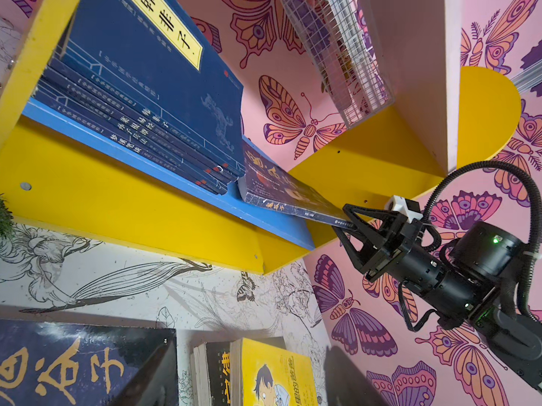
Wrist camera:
Question: From the camera's angle, does the book near (274, 395) head right if it's pushed away from the yellow label near (185, 42)?
Answer: Yes.

Question: Suppose a toss meant for the yellow label near (185, 42) hit the book near (274, 395) instead. Did it go wide to the right or left of the target, as seen by the camera?
Answer: Right.

